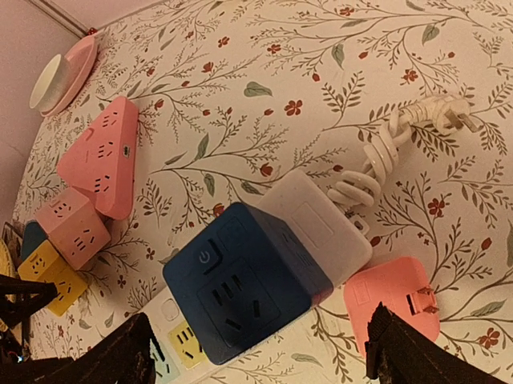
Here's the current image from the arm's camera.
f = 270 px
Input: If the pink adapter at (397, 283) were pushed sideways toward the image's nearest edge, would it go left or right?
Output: right
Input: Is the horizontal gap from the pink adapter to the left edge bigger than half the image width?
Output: yes
